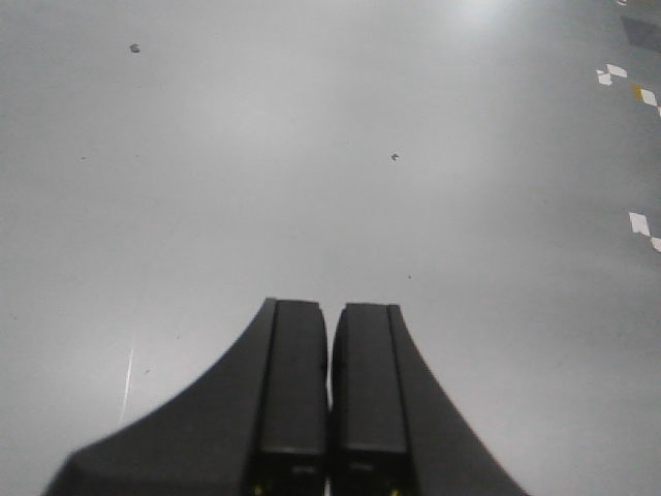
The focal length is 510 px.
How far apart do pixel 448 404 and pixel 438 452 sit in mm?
14

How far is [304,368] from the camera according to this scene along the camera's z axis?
87 mm

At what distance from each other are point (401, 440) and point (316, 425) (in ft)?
0.041

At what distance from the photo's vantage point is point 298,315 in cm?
10.2

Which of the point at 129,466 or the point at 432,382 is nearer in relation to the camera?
the point at 129,466

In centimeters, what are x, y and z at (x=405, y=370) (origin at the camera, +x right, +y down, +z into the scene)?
(1.5, 2.5, 8.8)

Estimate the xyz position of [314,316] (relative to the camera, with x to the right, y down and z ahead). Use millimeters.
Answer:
(-1, 18, 102)

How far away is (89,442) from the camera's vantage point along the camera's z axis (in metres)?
0.868

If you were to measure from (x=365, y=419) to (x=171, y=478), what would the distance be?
1.23 inches

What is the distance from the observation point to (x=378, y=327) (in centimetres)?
10.0

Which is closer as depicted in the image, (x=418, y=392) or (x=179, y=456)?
(x=179, y=456)

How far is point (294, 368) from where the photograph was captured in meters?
0.087

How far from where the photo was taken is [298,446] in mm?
70

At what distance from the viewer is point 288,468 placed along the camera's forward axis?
70 mm

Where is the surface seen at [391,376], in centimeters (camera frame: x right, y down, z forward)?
(1.2, 2.5, 8.6)

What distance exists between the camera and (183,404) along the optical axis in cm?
7.3

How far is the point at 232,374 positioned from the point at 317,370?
1.4 centimetres

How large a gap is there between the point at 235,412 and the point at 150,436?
0.040 feet

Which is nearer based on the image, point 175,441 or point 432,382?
point 175,441

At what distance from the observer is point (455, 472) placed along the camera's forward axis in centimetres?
6.3

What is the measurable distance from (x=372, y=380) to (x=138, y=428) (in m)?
0.037
